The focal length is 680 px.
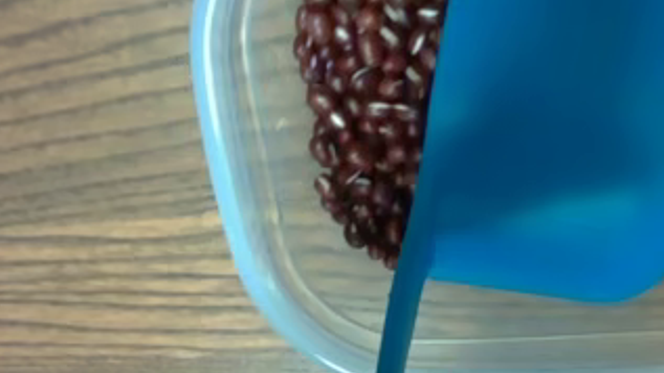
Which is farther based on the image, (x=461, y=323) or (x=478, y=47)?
(x=461, y=323)

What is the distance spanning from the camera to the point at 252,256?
14.7 cm

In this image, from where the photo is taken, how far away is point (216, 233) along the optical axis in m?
0.231

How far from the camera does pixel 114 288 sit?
0.809 feet

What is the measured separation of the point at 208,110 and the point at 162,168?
0.311 ft

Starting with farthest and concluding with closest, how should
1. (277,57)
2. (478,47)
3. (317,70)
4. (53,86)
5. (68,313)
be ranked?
(68,313)
(53,86)
(277,57)
(317,70)
(478,47)

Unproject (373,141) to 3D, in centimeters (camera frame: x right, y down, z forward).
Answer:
(1.1, -1.1, 16.8)

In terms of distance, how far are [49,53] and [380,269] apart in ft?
0.408

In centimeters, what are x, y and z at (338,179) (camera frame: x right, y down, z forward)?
(0.2, -0.2, 17.3)

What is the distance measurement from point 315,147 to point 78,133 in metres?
0.097

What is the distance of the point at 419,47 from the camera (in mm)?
158

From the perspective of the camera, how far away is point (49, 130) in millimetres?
230

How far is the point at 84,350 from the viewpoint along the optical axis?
0.259m

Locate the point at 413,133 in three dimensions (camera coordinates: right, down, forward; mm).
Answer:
(20, -13, 165)

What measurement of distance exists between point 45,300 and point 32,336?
0.018 metres

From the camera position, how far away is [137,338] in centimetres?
25.2

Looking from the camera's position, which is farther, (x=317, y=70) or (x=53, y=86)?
(x=53, y=86)

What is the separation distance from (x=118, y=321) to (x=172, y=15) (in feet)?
0.368

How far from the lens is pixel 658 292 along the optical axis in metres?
0.207

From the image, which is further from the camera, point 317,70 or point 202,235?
point 202,235

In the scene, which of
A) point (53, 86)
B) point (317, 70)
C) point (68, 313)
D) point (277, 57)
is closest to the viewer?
point (317, 70)

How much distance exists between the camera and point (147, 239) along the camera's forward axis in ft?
0.778

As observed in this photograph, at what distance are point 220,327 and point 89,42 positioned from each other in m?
0.104
